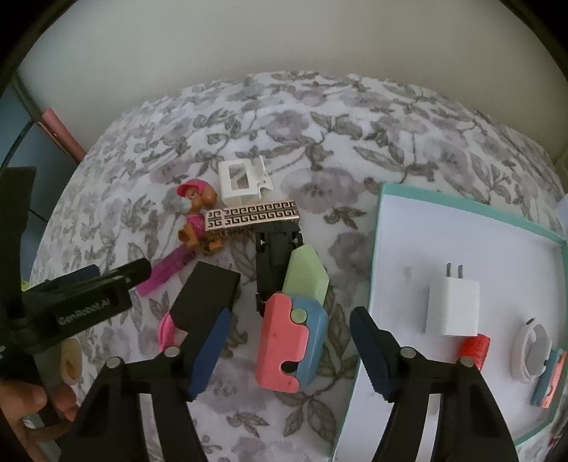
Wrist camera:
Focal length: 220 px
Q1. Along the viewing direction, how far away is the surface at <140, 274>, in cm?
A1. 14.3 centimetres

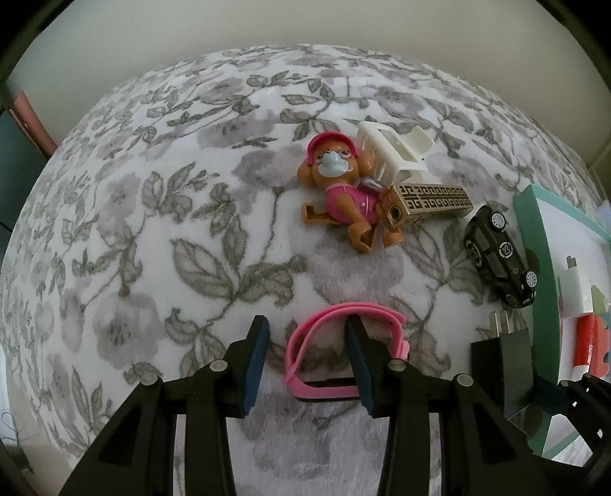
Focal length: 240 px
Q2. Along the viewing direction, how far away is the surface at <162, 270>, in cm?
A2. 13.9 centimetres

